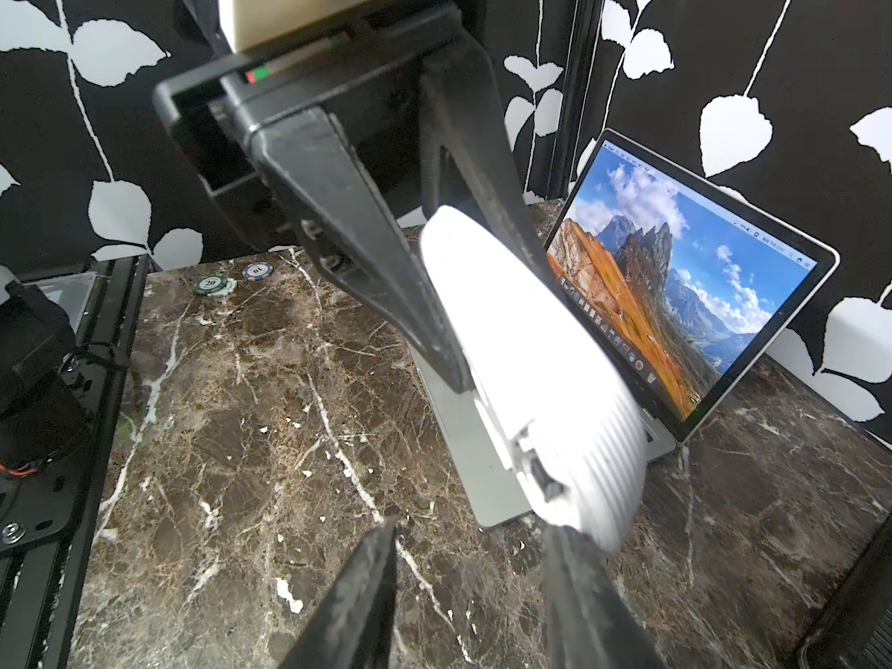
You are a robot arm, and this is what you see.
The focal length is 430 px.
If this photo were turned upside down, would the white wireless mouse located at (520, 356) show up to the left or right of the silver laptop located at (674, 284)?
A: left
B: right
B
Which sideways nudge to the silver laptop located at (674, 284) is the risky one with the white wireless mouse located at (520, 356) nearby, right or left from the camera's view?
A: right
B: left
B
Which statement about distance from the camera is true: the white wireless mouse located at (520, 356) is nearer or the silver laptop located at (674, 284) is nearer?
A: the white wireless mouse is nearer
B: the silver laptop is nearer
A
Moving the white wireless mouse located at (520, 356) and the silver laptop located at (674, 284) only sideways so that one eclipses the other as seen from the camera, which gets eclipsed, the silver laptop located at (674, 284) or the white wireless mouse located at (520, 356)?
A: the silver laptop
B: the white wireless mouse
A
